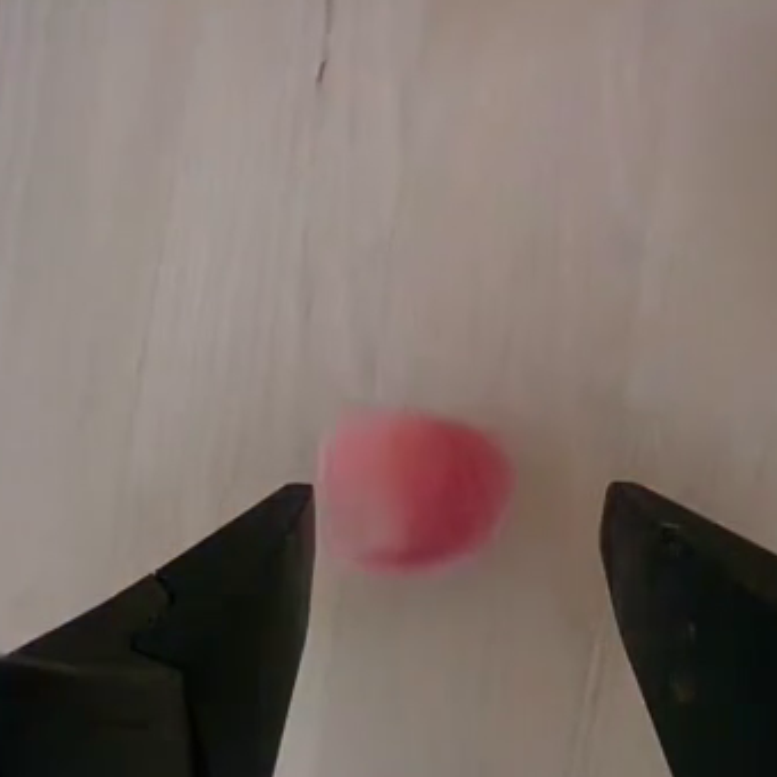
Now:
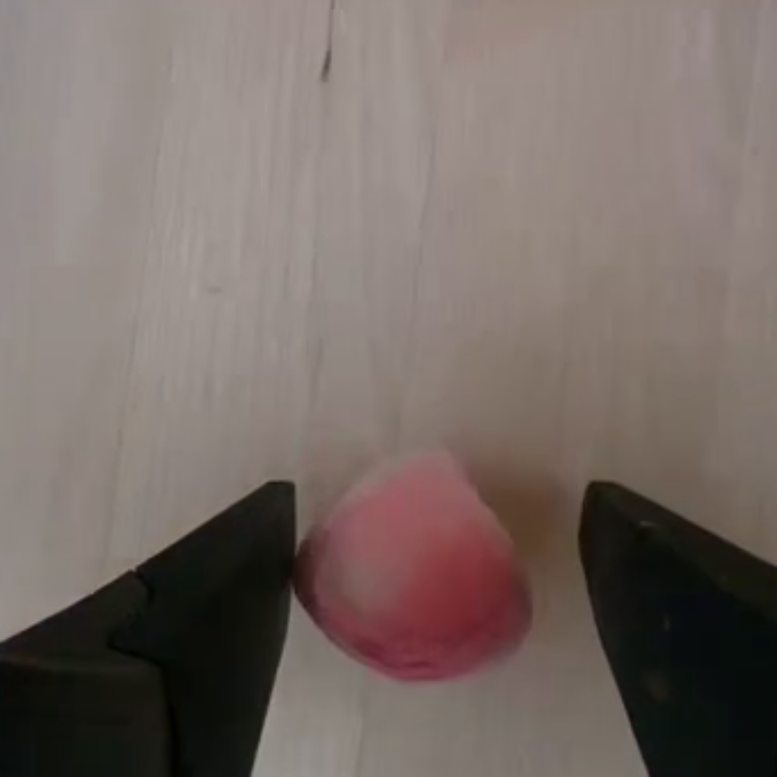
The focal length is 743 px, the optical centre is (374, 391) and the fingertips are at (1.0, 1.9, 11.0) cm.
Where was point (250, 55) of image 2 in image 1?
[259, 63]
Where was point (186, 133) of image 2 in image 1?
[203, 128]
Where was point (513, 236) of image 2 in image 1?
[467, 224]
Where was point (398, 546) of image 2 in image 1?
[373, 482]
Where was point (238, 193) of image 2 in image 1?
[245, 182]
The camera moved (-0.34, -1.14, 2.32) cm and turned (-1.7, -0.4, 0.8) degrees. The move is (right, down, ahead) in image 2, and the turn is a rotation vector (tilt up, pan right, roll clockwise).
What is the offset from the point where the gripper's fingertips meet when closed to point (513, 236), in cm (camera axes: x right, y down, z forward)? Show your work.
Same point in image 1: (467, 224)
Lens distortion: small
Corrected for the turn = (467, 224) rotated by (1.7, 0.4, -0.8) degrees = (470, 199)
Shift in x = 470 − 513 = -43 px
Pixels from centre = 470 − 374 = 96 px
Depth = (focal length × move right − pixels from centre × move ahead) ÷ shift = (743 × (-0.34) − 96 × 2.32) ÷ (-43) = (-252.62 − 222.72) ÷ (-43) = -475.34 ÷ (-43) = 11.1 cm
Right of the camera = (x − centre x) × depth ÷ focal length = (513 − 374) × 11.1 ÷ 743 = 2.1 cm
Down from the camera = (y − centre y) × depth ÷ focal length = (236 − 391) × 11.1 ÷ 743 = -2.3 cm
From the fingertips = (right, down, depth) − fingertips = (2.1, -2.3, 11.1) − (1.0, 1.9, 11.0) = (1.1, -4.2, 0.1) cm
Between the fingers? no
